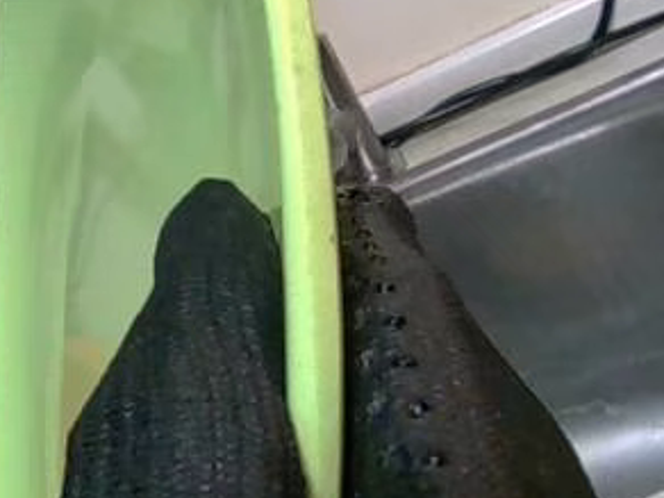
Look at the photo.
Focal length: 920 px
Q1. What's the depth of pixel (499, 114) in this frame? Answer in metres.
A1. 0.53 metres

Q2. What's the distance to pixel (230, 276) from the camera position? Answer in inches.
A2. 3 inches

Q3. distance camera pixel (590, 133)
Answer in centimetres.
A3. 47 centimetres

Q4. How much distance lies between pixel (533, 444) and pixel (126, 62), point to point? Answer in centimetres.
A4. 14 centimetres

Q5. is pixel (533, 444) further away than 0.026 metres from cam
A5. Yep

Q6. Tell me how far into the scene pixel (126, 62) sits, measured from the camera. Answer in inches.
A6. 7 inches

